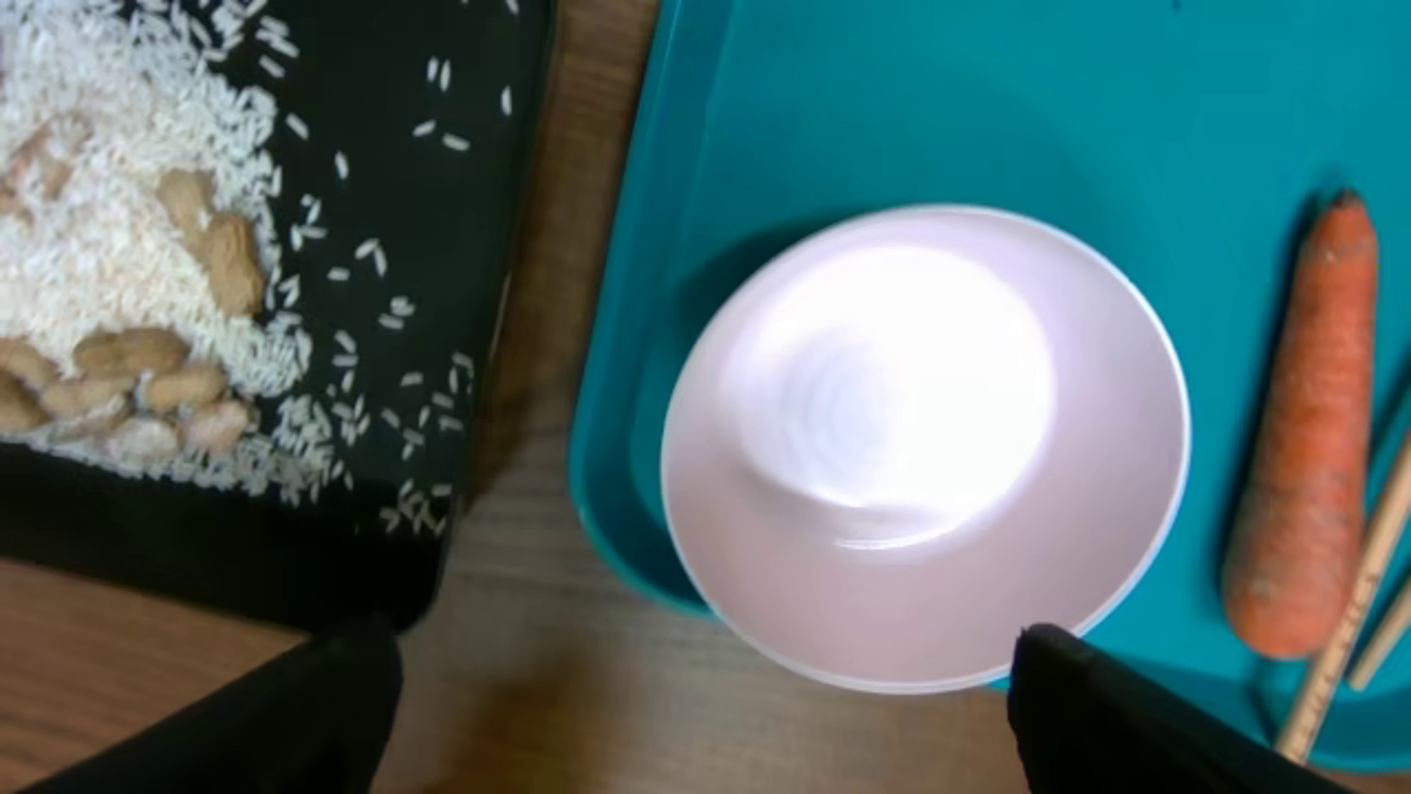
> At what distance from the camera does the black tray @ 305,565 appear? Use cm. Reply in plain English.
Measured from the camera, the black tray @ 305,565 is 21.5 cm away.
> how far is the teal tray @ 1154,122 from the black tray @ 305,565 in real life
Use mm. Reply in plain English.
The actual distance between the black tray @ 305,565 and the teal tray @ 1154,122 is close to 268 mm.
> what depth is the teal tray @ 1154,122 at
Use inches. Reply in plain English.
Looking through the camera, the teal tray @ 1154,122 is about 7.2 in away.
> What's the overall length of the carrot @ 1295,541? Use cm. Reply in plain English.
The overall length of the carrot @ 1295,541 works out to 12.0 cm.
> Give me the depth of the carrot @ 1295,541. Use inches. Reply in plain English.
The distance from the camera to the carrot @ 1295,541 is 7.5 in.
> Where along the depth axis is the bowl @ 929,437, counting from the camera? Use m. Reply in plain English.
The bowl @ 929,437 lies at roughly 0.195 m from the camera.
